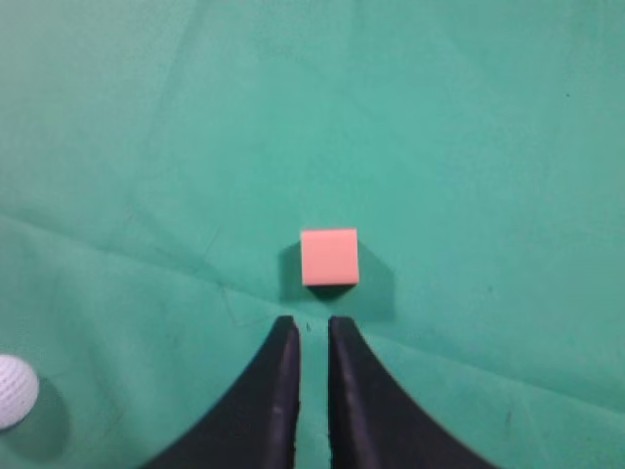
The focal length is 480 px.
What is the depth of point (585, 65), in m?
0.30
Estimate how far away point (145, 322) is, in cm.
29.2
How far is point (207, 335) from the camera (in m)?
0.29
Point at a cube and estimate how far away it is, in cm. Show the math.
Pixel: (328, 249)
Edges: (302, 258), (358, 256)
Span in the image = sqrt((358 - 302)^2 + (258 - 256)^2) = 56 px
Actual span: about 3.0 cm
Depth = focal length * actual span / span in the image = 480 * 3.0 / 56 = 25.7 cm
